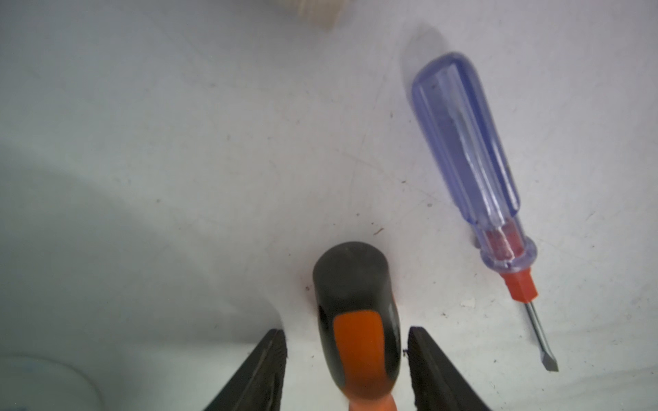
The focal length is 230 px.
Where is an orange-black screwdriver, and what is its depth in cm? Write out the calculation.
Location: (356, 319)
Edge pixels: (320, 332), (399, 323)
Span in pixels = √((399 - 320)² + (332 - 323)²) = 80 px
Physical span ≈ 2.7 cm
Distance = focal length × physical span / span in pixels = 230 × 2.7 / 80 = 7.8 cm
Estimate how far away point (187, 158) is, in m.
0.072
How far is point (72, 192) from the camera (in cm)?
6.9
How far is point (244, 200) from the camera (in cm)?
8.0
